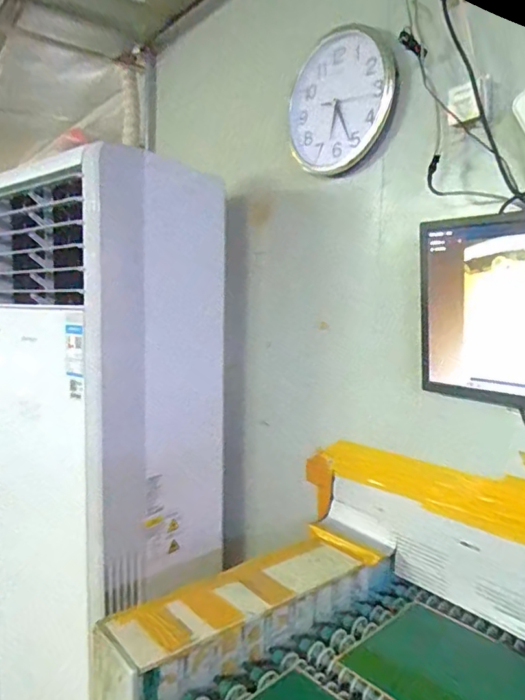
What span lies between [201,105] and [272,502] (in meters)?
1.15

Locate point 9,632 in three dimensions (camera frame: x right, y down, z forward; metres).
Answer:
(-0.695, 0.775, 1.404)

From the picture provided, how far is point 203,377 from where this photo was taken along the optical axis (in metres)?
1.23

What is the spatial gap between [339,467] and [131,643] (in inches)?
22.11

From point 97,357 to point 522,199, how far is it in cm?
82.0

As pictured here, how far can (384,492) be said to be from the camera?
3.505ft

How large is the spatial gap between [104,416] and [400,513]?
63.9 cm

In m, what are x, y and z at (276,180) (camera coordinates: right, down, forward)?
(0.033, -0.407, 1.228)

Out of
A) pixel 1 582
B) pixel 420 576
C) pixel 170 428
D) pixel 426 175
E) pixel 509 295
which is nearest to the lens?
pixel 509 295

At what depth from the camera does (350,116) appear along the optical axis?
40.31 inches

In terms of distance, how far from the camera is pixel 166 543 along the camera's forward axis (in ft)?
3.85

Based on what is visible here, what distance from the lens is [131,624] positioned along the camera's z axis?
2.610 feet

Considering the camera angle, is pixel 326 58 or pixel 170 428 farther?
pixel 170 428

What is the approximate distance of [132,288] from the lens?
1.05 m

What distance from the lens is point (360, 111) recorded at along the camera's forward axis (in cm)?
100.7

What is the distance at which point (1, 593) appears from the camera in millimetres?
1399

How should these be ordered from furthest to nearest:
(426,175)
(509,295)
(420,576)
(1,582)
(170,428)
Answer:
(1,582) → (170,428) → (420,576) → (426,175) → (509,295)

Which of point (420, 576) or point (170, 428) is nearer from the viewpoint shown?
point (420, 576)

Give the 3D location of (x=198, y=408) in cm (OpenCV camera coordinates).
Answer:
(-15.4, 14.0, 121.8)

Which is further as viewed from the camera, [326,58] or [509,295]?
[326,58]

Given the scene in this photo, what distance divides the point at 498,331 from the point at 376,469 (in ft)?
1.34

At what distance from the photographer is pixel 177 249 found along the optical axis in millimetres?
1115

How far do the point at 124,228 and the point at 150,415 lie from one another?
0.40 meters
